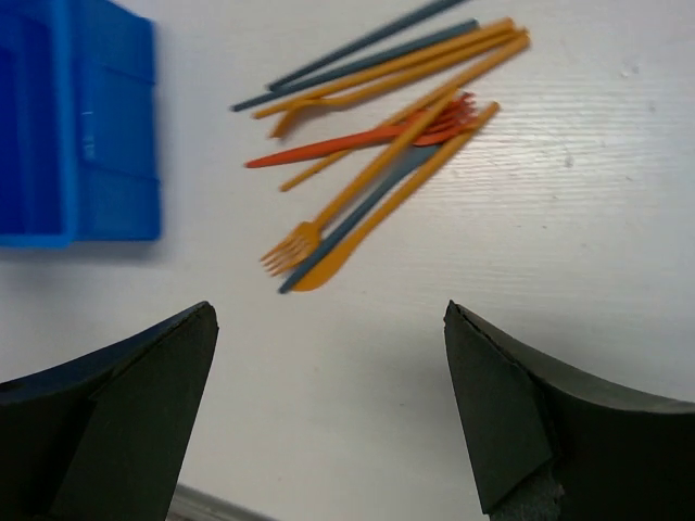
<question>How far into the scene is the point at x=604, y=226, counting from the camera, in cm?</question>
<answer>~23.8cm</answer>
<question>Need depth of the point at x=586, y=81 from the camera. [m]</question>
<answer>~0.237m</answer>
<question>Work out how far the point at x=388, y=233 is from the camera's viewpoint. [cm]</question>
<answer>~29.0cm</answer>
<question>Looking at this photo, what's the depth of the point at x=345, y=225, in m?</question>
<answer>~0.300m</answer>
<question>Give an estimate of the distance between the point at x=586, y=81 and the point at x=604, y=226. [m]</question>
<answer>~0.082m</answer>
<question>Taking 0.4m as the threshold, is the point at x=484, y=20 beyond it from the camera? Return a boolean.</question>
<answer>false</answer>
